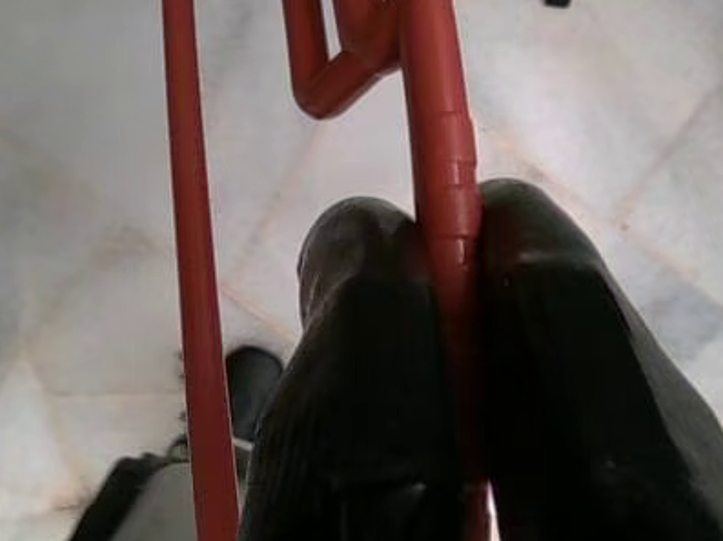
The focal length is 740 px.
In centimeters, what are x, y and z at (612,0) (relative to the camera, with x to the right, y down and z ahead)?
(22.4, -24.1, 64.8)

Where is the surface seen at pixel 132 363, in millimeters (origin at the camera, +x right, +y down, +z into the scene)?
(-193, 78, 614)

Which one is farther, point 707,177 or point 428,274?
point 707,177

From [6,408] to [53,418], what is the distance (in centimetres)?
3.9

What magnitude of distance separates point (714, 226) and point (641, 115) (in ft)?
0.394

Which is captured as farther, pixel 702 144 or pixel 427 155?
pixel 702 144

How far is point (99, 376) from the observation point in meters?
0.612

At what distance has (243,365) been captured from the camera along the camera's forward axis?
2.010 ft

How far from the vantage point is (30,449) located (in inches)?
23.91

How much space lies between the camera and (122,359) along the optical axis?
61.3cm

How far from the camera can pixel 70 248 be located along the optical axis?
606 millimetres

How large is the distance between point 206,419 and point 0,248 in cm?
56.9

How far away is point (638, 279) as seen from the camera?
0.658 metres

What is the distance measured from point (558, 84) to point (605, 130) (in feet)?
0.192

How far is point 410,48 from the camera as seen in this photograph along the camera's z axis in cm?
8.6

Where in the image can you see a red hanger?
[439, 79]

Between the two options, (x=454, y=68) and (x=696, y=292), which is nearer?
(x=454, y=68)

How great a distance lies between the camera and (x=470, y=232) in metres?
0.082
